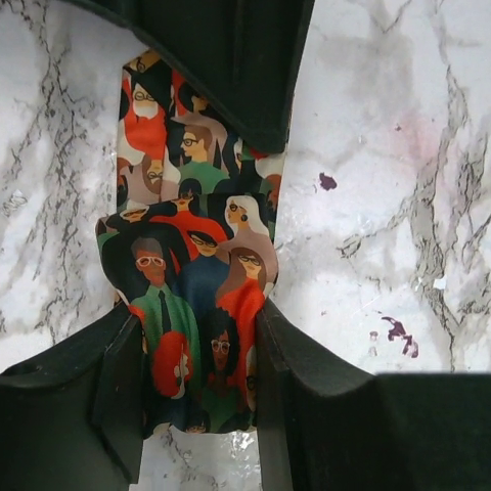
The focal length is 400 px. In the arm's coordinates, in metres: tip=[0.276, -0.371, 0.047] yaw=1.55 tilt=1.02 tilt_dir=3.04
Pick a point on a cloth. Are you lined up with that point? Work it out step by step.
Cloth: at (187, 251)
Where the gripper would land, going straight down: (203, 300)
Gap right in the image ≈ -0.008 m
Gap up in the image ≈ 0.014 m
Image right, in the arm's axes = (cos(yaw), sin(yaw)) = (cos(1.55), sin(1.55)) = (0.021, 1.000)
Image up, in the arm's axes = (-sin(yaw), cos(yaw)) = (-1.000, 0.021)
Move = gap right × image right + gap up × image up = -0.008 × (0.021, 1.000) + 0.014 × (-1.000, 0.021) = (-0.014, -0.008) m
New position = tip + move = (0.276, -0.371) + (-0.014, -0.008) = (0.262, -0.379) m
Distance to move = √((-0.014)² + (-0.008)²) = 0.016 m
Lined up (within 0.02 m)? 0.016 < 0.02, so yes
